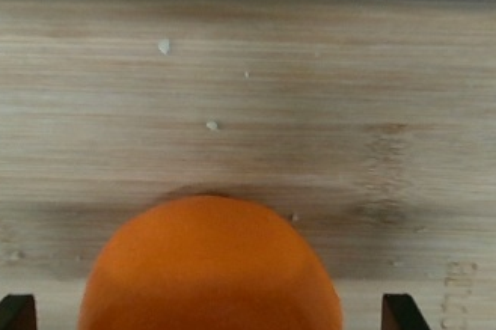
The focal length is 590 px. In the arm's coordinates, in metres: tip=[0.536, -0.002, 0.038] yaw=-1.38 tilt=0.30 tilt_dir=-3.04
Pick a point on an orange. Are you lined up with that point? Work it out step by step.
Orange: at (210, 320)
Where the gripper would land: (211, 306)
Gap right in the image ≈ 0.001 m
Gap up in the image ≈ 0.012 m, after correcting for the viewing angle (in raw pixels, the point is below the landing spot)
Image right, in the arm's axes = (cos(yaw), sin(yaw)) = (cos(-1.38), sin(-1.38)) = (0.190, -0.982)
Image up, in the arm's axes = (-sin(yaw), cos(yaw)) = (0.982, 0.190)
Move = gap right × image right + gap up × image up = 0.001 × (0.190, -0.982) + 0.012 × (0.982, 0.190) = (0.012, 0.001) m
Target = tip + move = (0.536, -0.002) + (0.012, 0.001) = (0.548, -0.001) m
Distance to move = √(0.012² + 0.001²) = 0.012 m
Lined up (within 0.02 m)? 0.012 < 0.02, so yes
